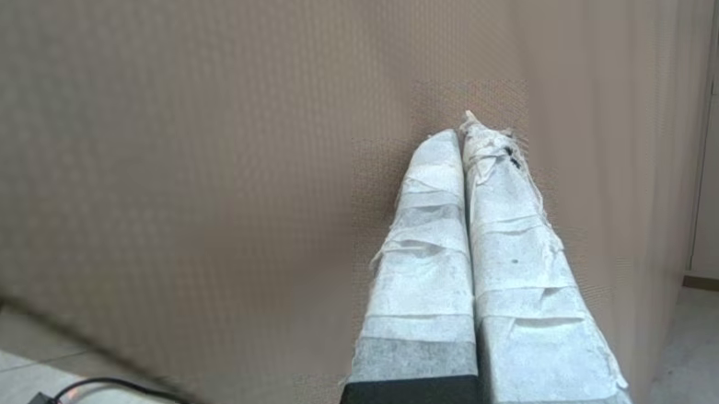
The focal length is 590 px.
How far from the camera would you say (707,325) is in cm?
78.2

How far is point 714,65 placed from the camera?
1.678ft

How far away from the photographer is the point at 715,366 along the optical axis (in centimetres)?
74.8

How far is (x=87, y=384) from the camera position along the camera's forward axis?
112.9cm

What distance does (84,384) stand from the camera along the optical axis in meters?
1.102

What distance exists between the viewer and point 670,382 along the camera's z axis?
76.0cm

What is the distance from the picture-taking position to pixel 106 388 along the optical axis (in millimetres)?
1113
